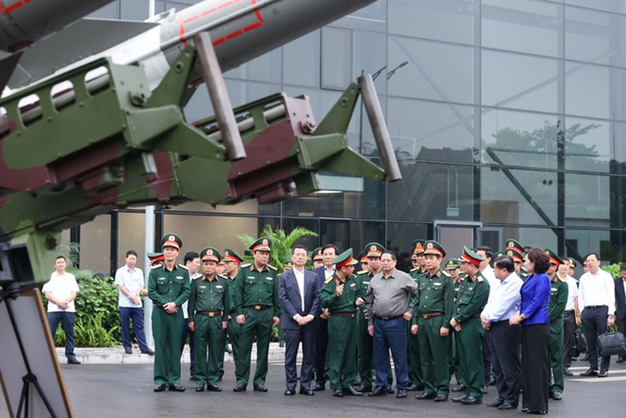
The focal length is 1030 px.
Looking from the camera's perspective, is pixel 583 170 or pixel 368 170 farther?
pixel 583 170

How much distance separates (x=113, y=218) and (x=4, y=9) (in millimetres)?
15466

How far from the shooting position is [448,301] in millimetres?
12844

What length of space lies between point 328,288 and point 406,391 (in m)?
1.63

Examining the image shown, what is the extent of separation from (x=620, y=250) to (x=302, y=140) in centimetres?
2302

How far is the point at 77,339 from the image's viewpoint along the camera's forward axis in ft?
59.6

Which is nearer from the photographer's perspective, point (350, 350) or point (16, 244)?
point (16, 244)

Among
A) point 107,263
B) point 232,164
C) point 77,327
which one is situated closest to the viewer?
point 232,164

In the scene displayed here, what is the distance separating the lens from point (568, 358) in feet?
55.1

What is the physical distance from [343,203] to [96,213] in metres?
17.7

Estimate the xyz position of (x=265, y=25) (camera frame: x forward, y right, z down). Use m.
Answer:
(9.77, -0.45, -1.73)

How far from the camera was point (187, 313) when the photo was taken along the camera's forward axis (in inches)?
578

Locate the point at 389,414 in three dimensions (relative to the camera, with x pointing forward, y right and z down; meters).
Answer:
(11.24, 0.83, 2.23)

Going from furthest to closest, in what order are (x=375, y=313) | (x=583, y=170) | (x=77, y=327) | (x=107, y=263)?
(x=583, y=170), (x=107, y=263), (x=77, y=327), (x=375, y=313)

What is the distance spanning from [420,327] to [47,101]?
768cm

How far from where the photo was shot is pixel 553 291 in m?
13.3

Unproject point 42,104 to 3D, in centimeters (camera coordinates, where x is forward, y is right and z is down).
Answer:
(638, -167, -65)

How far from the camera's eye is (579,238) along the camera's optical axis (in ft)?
92.1

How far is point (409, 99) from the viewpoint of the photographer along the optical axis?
1016 inches

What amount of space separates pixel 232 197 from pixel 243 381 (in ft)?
19.3

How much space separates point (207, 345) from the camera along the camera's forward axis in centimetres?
1362

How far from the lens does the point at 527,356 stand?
11.3 meters

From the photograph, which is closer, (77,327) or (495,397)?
(495,397)
